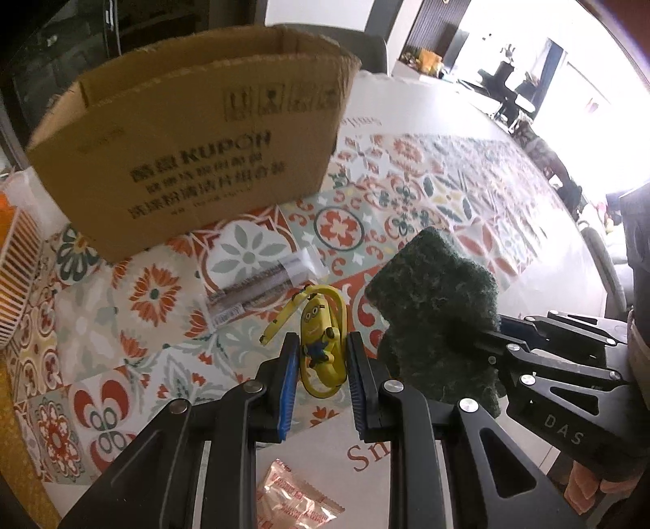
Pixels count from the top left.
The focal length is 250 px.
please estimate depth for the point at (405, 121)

0.38 m

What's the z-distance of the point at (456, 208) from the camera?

0.30 m

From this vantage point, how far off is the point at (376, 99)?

0.40 m

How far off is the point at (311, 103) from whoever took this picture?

0.14 m

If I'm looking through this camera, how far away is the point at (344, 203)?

0.26 m

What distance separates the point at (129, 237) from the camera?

0.17 m

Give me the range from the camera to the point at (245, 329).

0.19 m

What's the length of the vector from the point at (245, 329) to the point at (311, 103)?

0.18 m

